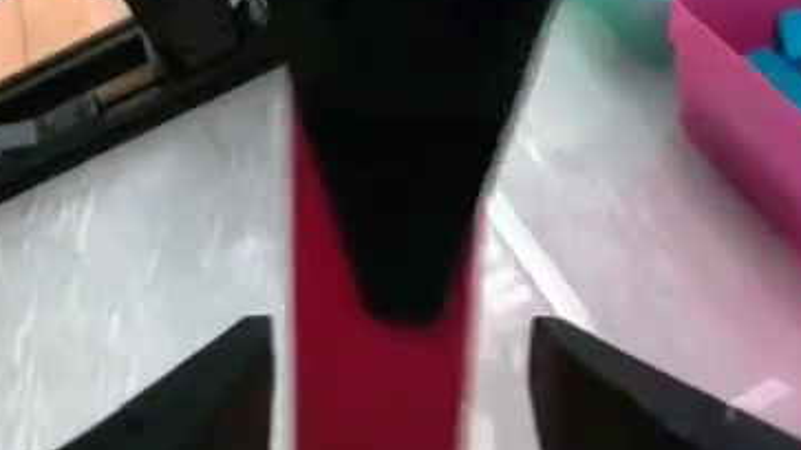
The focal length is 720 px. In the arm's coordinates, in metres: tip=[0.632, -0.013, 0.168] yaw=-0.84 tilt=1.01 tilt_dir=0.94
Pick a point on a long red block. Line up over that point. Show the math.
Long red block: at (378, 373)
Spot straight below the gripper: (404, 346)
Error right in the picture: about -0.003 m
Error up in the picture: about -0.007 m
Picture right, in the arm's axes = (cos(yaw), sin(yaw)) = (cos(-0.84), sin(-0.84)) = (0.667, -0.745)
Picture up, in the arm's axes = (-sin(yaw), cos(yaw)) = (0.745, 0.667)
Move = error right * picture right + error up * picture up = -0.003 * (0.667, -0.745) + (-0.007) * (0.745, 0.667) = (-0.007, -0.002) m
Target = tip + move = (0.632, -0.013) + (-0.007, -0.002) = (0.625, -0.015) m
Distance to move = sqrt((-0.007)^2 + (-0.002)^2) = 0.007 m
Lined up before the move (within 0.02 m)? 0.007 < 0.02, so yes
